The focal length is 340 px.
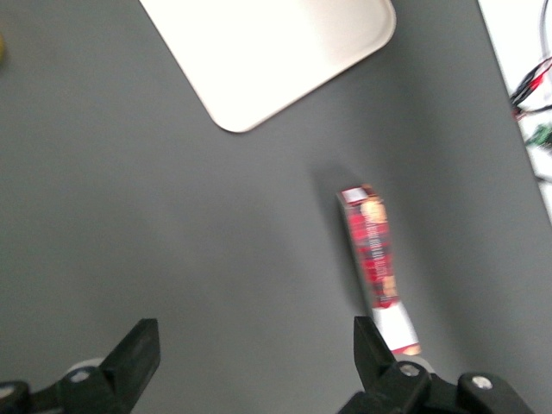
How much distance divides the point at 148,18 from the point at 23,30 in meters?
0.152

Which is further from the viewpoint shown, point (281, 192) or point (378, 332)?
point (281, 192)

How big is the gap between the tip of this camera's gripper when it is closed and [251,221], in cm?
30.9

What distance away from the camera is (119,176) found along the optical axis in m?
0.452

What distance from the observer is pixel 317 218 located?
1.540 ft

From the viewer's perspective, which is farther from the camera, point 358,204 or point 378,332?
point 358,204

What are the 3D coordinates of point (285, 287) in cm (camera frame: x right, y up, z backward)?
(1.0, -11.2, -49.2)

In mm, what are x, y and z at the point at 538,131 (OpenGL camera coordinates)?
(350, 108, -447)

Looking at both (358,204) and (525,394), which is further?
(525,394)

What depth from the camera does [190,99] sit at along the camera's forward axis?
430mm

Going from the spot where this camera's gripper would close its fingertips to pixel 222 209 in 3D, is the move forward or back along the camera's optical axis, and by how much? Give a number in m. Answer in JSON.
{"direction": "forward", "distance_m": 0.302}

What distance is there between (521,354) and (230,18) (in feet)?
2.107

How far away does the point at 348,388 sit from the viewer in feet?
1.711

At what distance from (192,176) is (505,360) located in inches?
21.69

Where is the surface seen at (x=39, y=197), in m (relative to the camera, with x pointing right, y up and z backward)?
(-0.328, 0.020, -0.456)

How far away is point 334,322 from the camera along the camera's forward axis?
0.502 meters

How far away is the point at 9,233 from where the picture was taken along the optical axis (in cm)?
46.7

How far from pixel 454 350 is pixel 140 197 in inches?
20.50

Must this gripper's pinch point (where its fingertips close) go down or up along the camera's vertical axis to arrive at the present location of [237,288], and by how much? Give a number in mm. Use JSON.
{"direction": "down", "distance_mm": 61}

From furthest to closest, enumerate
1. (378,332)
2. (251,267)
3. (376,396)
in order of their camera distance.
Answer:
(251,267) → (378,332) → (376,396)

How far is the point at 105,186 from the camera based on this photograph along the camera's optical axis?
0.455 metres

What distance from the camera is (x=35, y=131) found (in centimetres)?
43.5

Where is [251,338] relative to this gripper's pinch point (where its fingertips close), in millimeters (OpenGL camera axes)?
(-29, -141, -346)

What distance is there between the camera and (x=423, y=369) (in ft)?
0.336

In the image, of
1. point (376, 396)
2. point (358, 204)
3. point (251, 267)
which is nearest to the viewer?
point (376, 396)

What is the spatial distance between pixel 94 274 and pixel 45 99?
24.4 centimetres

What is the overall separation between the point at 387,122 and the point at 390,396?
406mm
